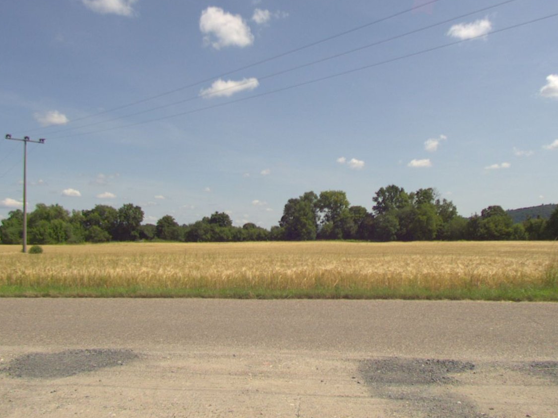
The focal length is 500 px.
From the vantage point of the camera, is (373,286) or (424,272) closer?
(373,286)

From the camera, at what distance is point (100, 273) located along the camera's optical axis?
1320 cm

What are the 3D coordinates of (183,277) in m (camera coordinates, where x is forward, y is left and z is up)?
(13.00, 2.51, -1.76)

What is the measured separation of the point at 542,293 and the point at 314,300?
4.66 metres

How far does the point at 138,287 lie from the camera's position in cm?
1165

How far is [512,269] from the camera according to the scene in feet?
41.2

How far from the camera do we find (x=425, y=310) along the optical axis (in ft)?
28.4

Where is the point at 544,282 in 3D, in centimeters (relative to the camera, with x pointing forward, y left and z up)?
(1135, -613, -167)

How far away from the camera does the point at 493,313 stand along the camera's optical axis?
8251 millimetres

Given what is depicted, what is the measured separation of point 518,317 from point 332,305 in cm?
323

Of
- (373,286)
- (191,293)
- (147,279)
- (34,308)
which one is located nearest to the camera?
(34,308)

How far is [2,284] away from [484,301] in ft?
39.6

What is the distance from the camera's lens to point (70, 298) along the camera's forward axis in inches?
453

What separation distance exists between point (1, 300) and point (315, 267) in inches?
288

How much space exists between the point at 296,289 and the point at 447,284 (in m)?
3.73

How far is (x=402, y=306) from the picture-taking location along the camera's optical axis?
9181 millimetres

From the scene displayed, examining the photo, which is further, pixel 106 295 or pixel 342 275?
pixel 342 275

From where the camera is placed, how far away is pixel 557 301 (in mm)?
9786

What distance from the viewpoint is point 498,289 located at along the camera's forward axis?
10714 millimetres

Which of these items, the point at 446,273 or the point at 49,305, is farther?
the point at 446,273

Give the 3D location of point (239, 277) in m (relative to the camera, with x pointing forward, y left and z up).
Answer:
(12.84, 1.03, -1.75)

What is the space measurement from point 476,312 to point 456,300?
1.76m

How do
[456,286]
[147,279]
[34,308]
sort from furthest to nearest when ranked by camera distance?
[147,279], [456,286], [34,308]
